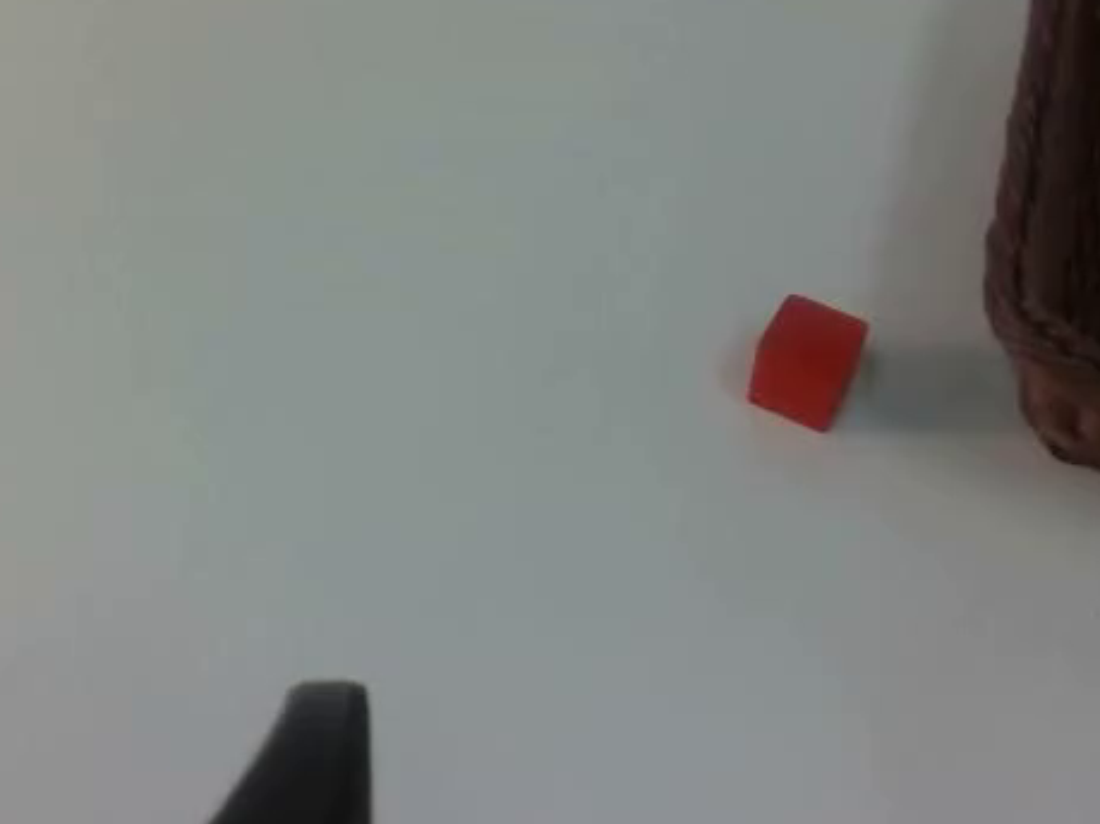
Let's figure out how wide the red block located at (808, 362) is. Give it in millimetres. approx. 32 millimetres
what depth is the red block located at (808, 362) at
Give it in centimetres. approx. 47.8 centimetres
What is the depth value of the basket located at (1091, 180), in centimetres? approx. 55.8 centimetres
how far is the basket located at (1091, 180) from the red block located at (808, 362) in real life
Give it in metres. approx. 0.165 metres
